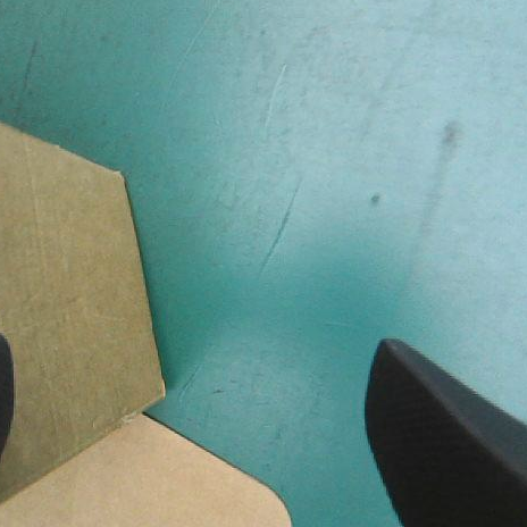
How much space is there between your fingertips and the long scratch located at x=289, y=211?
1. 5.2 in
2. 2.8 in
1. 5.2 in

